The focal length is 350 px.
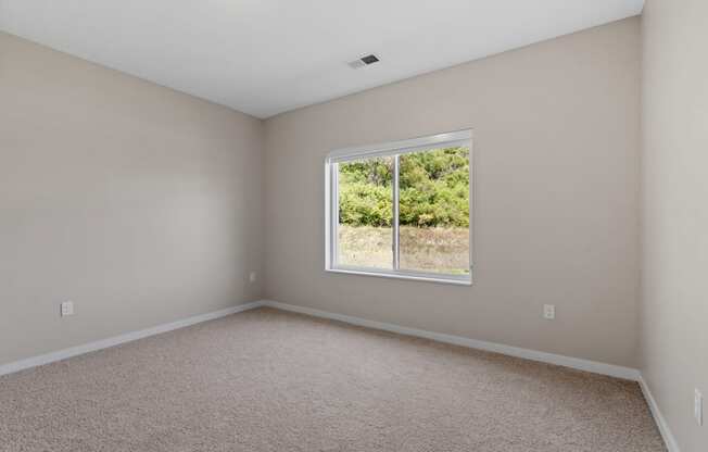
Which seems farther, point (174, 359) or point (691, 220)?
point (174, 359)

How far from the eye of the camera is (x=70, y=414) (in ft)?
6.80

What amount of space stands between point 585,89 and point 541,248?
1233 mm

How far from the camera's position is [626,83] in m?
2.51

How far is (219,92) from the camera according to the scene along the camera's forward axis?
3889mm

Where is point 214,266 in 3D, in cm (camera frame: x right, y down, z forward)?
(-166, 48, 421)

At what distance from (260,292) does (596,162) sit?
3991mm

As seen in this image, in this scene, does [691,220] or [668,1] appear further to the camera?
[668,1]

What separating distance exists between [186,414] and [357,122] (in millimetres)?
3088

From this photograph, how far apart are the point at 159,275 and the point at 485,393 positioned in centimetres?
323

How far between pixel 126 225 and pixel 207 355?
1499mm

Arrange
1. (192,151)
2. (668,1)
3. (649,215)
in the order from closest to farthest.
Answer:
(668,1) → (649,215) → (192,151)

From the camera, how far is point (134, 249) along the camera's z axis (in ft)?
11.3

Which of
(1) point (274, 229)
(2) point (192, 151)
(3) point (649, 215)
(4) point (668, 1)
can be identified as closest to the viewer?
(4) point (668, 1)

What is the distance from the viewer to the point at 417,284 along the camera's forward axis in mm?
3504

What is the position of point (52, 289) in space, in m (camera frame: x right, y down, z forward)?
(-2.47, 0.52, 2.90)

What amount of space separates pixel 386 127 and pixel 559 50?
1614 millimetres

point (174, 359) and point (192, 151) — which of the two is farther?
point (192, 151)

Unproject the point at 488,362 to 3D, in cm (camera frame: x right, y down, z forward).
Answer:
(107, 109, 283)

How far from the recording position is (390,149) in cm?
369

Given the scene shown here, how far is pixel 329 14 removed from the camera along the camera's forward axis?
2.48 m

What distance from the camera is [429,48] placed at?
293cm

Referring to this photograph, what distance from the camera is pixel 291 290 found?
453 cm
